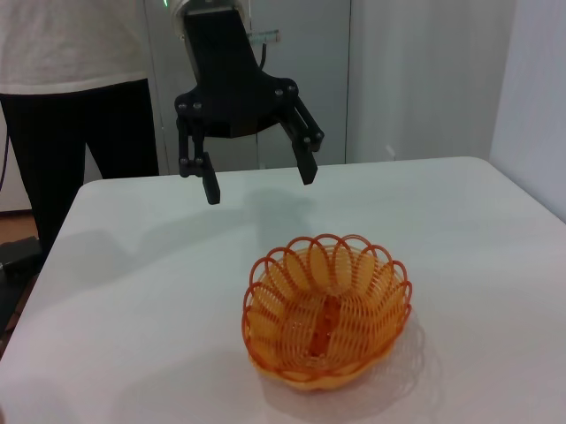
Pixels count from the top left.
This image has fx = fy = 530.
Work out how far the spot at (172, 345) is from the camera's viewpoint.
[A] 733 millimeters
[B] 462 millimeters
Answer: B
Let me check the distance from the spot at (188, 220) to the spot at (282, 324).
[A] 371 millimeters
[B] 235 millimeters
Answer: B
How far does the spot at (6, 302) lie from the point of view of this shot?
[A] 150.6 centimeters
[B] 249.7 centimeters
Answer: A
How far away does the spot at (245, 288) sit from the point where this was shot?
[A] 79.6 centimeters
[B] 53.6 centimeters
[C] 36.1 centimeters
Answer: B
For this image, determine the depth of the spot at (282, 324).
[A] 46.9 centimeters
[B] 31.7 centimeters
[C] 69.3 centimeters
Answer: A
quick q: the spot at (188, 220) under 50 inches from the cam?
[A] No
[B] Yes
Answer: B
